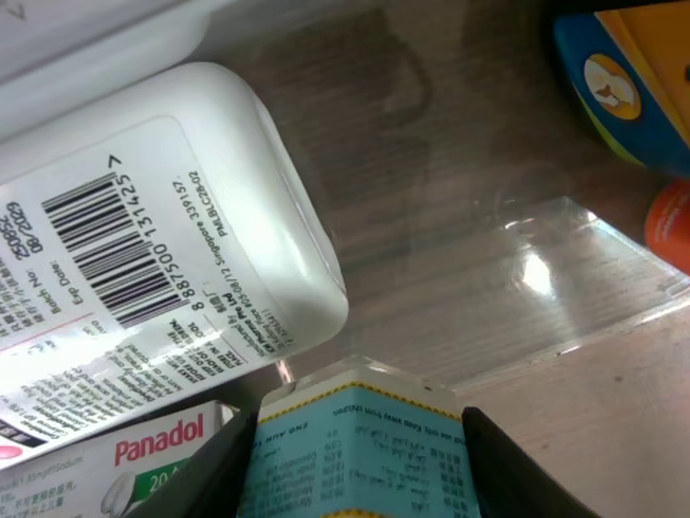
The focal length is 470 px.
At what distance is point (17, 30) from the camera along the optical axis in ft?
0.241

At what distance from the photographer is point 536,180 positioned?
116mm

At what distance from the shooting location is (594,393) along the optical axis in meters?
0.151

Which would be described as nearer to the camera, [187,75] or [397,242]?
[187,75]

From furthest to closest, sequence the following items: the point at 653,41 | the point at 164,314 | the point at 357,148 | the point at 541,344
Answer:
the point at 541,344 > the point at 357,148 > the point at 164,314 > the point at 653,41

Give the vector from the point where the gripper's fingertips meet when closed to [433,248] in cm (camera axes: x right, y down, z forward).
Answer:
(2.0, -3.7, 2.7)

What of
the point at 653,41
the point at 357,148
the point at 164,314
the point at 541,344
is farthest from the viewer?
the point at 541,344

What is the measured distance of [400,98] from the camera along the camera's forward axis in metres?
0.105

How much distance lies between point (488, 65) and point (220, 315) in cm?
7.8

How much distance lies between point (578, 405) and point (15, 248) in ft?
0.529

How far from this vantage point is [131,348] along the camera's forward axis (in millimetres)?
89

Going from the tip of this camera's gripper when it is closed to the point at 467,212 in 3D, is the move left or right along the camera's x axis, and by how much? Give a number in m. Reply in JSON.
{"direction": "right", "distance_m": 0.028}

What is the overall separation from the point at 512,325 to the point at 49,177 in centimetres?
11.9

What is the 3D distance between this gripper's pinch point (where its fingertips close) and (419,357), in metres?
0.048

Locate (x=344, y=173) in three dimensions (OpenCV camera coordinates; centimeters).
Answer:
(0.0, -2.0, 11.2)

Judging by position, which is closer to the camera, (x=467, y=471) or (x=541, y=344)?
(x=467, y=471)

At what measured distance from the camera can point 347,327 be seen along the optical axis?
132 mm

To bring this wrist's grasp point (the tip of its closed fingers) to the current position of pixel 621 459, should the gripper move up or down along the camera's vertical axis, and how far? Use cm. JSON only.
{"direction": "down", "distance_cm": 4.1}

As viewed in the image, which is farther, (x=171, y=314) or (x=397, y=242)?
(x=397, y=242)

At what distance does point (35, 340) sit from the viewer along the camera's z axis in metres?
0.086

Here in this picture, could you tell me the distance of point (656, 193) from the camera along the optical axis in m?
0.119

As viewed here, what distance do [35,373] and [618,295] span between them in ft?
0.481

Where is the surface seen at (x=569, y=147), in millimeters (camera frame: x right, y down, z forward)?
(56, -28, 112)

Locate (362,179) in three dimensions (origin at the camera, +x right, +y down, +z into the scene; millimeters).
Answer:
(5, -19, 113)

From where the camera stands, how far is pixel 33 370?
0.292ft

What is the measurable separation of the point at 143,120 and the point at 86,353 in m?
0.044

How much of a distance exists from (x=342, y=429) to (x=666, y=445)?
15.7cm
